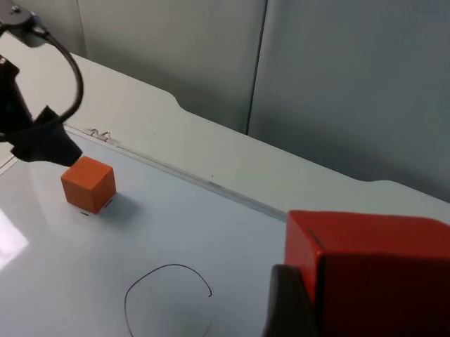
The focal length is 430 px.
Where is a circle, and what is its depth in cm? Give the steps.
Location: (169, 298)
Endpoints: (124, 300), (211, 300)
Apparent size = 211 - 124 = 87 px
True size ≈ 10.4 cm
Distance from the camera = focal length · true size / apparent size = 430 · 10.4 / 87 = 51.4 cm
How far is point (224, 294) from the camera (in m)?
0.535
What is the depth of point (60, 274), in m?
0.534
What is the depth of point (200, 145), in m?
0.728
